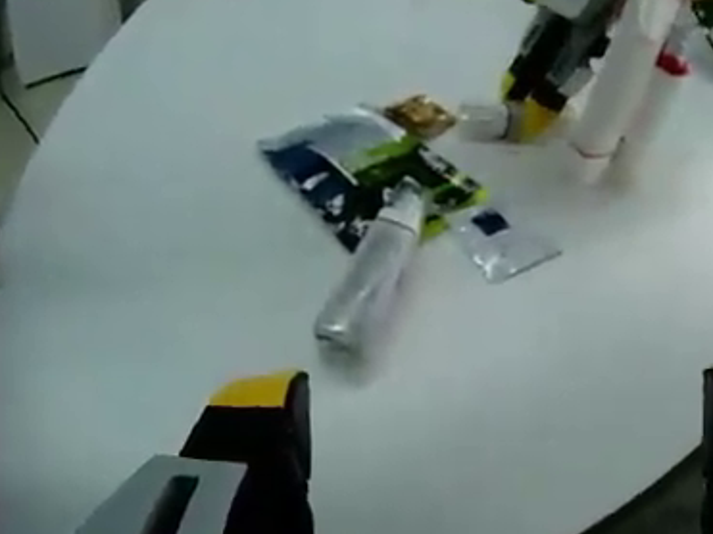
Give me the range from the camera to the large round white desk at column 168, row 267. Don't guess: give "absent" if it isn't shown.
0.25 m.
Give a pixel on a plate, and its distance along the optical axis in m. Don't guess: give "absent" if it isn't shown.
absent
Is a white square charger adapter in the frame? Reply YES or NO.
NO.
